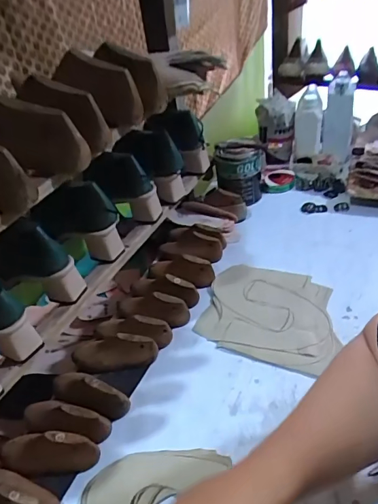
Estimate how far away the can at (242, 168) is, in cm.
98.9
